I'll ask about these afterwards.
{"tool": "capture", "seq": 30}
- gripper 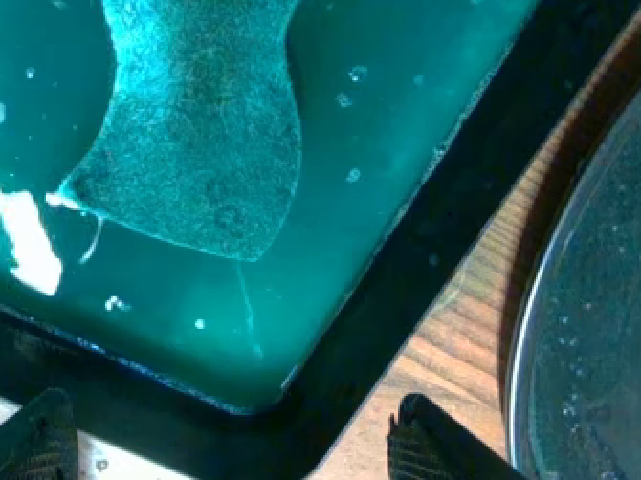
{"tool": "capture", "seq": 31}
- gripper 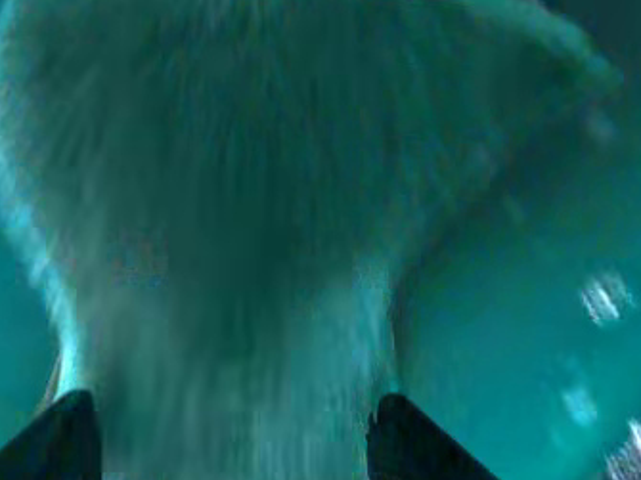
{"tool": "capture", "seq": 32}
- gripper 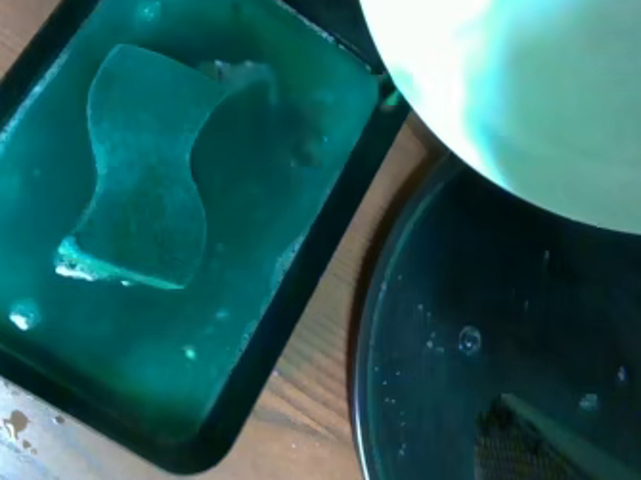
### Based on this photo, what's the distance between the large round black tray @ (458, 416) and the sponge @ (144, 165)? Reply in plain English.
They're about 236 millimetres apart.

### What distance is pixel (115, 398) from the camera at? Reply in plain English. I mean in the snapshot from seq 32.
It's roughly 314 millimetres from the lens.

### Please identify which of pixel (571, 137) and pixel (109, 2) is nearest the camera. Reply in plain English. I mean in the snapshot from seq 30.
Pixel (109, 2) sits closer.

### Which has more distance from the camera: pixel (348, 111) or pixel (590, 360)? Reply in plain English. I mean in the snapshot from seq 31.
It would be pixel (590, 360).

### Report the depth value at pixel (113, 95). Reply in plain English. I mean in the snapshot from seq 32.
Around 322 millimetres.

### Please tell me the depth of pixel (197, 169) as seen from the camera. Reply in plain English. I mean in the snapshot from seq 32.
340 millimetres, roughly.

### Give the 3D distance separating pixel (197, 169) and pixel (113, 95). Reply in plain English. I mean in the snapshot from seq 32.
Approximately 61 millimetres.

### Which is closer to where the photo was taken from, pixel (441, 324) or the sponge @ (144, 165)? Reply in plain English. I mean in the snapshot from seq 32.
Should be the sponge @ (144, 165).

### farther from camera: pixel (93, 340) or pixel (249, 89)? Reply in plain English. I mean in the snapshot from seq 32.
Pixel (249, 89), I'd say.

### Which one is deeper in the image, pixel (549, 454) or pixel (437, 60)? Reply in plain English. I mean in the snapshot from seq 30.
It would be pixel (549, 454).

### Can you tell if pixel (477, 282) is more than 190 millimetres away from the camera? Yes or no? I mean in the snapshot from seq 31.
no

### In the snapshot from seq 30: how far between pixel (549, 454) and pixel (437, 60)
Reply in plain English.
I get 169 millimetres.

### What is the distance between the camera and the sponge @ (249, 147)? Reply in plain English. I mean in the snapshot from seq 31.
I'd estimate 96 millimetres.

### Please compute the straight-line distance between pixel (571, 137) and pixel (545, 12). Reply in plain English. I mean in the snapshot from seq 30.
roughly 48 millimetres

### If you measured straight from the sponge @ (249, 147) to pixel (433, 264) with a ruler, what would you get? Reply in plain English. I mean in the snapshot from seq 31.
40 millimetres

